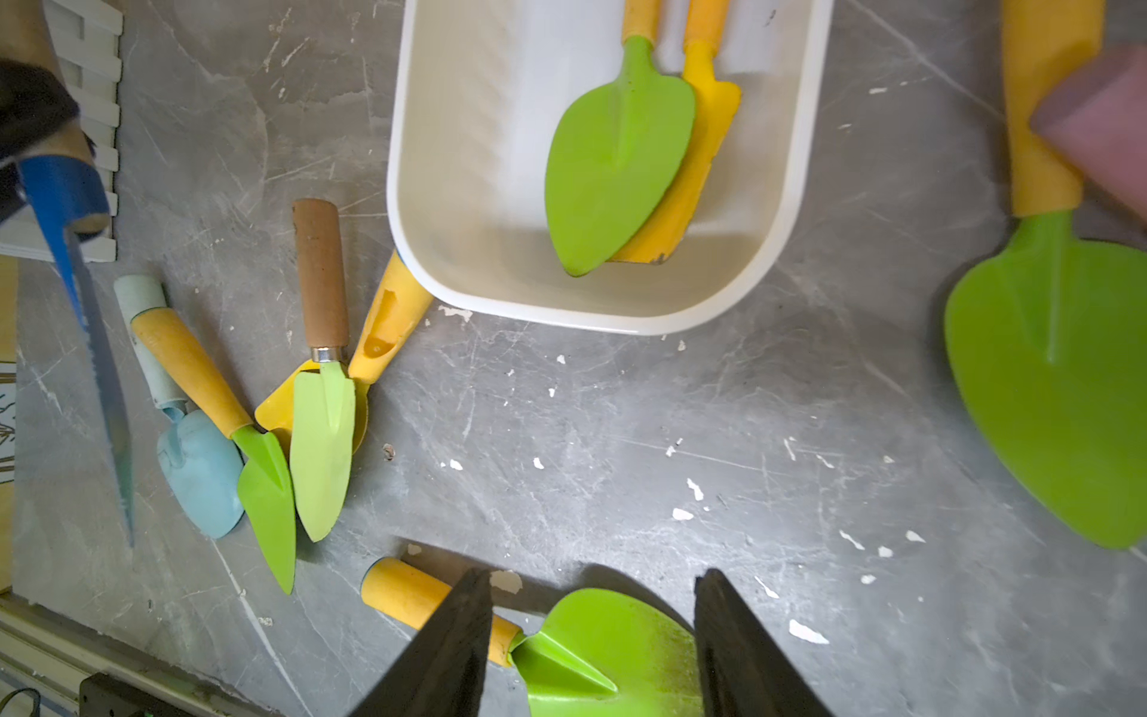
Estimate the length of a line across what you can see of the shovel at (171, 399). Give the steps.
True span ~ 19.7 cm
Opposite edges: (116, 280), (231, 528)
Apparent span = sqrt((231 - 116)**2 + (528 - 280)**2) = 273 px
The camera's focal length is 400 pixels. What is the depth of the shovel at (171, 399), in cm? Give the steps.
Depth = focal length * true span / apparent span = 400 * 19.7 / 273 = 28.9 cm
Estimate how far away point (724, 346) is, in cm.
19.5
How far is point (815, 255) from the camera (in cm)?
18.3
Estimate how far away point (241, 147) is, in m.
0.30
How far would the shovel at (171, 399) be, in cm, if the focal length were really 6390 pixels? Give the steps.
Depth = focal length * true span / apparent span = 6390 * 19.7 / 273 = 461.1 cm
